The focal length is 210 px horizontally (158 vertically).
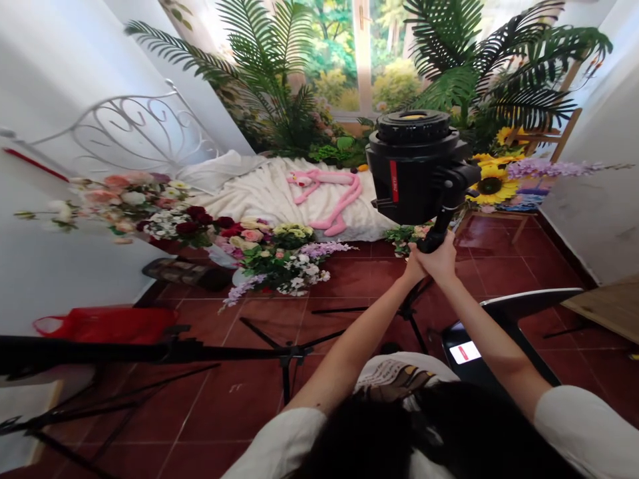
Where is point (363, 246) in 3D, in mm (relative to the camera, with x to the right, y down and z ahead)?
(418, 90, 2012)

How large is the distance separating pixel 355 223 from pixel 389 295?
1.334m

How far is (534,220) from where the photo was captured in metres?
1.981

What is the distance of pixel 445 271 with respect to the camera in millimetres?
350

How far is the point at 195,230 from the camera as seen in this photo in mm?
1363

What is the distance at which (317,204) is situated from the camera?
6.188 ft

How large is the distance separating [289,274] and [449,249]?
1273mm

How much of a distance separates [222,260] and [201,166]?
120.6 centimetres

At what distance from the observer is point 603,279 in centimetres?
119.5

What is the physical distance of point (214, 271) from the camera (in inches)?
85.14

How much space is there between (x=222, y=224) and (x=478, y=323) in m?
1.337

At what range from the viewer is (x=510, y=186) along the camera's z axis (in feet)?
2.696

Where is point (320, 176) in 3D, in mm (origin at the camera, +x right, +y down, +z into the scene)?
(28, -800, 2135)

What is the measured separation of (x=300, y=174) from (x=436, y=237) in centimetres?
194.1

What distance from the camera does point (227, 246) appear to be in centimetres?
173.3

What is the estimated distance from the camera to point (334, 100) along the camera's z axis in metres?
2.288

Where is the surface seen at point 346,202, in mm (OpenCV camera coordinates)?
(213, -373, 1654)

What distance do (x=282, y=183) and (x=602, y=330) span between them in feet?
10.850
